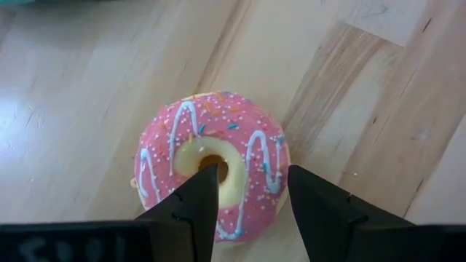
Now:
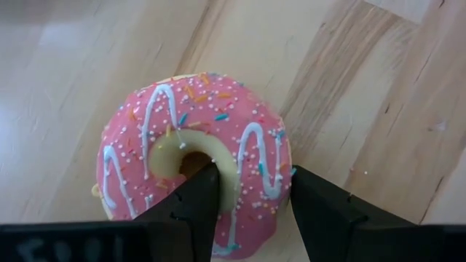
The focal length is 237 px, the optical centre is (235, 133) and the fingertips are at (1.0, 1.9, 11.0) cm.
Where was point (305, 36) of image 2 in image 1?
[304, 58]
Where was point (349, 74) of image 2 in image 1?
[342, 90]
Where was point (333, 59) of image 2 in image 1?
[328, 77]
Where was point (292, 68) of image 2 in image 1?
[293, 84]
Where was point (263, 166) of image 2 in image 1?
[266, 165]
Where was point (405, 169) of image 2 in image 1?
[391, 172]
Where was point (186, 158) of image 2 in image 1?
[204, 159]
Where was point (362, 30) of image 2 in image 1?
[354, 52]
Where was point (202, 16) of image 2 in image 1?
[218, 42]
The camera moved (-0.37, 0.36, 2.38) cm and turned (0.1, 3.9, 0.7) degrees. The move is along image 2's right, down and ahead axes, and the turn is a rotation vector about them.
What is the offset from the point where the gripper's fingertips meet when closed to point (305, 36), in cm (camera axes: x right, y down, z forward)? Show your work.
In image 1: (304, 58)
Lens distortion: small
With the camera's turn undone = (304, 58) rotated by (-0.1, -3.9, -0.7) degrees = (286, 59)
Disparity in y = 59 - 36 = 23 px
Pixels from centre = 59 - 133 = -74 px
Depth = (focal length * move down - pixels from centre * move ahead) / disparity = (237 * 0.36 - (-74) * 2.38) / 23 = (85.32 - (-176.12)) / 23 = 261.44 / 23 = 11.4 cm
Right of the camera = (x - centre x) * depth / focal length = (305 - 235) * 11.4 / 237 = 3.4 cm
Down from the camera = (y - centre y) * depth / focal length = (36 - 133) * 11.4 / 237 = -4.7 cm
From the fingertips = (right, down, depth) - fingertips = (3.4, -4.7, 11.4) - (1.0, 1.9, 11.0) = (2.4, -6.6, 0.4) cm
Between the fingers? no
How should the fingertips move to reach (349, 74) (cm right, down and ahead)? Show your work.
In image 1: (342, 90)
Lens distortion: small
With the camera's turn undone = (342, 90) rotated by (-0.1, -3.9, -0.7) degrees = (323, 90)
Disparity in x = 323 - 349 = -26 px
Pixels from centre = 323 - 235 = 88 px
Depth = (focal length * move right - pixels from centre * move ahead) / disparity = (237 * (-0.37) - 88 * 2.38) / (-26) = (-87.69 - 209.44) / (-26) = -297.13 / (-26) = 11.4 cm
Right of the camera = (x - centre x) * depth / focal length = (349 - 235) * 11.4 / 237 = 5.5 cm
Down from the camera = (y - centre y) * depth / focal length = (74 - 133) * 11.4 / 237 = -2.8 cm
From the fingertips = (right, down, depth) - fingertips = (5.5, -2.8, 11.4) - (1.0, 1.9, 11.0) = (4.5, -4.7, 0.4) cm
Between the fingers? no
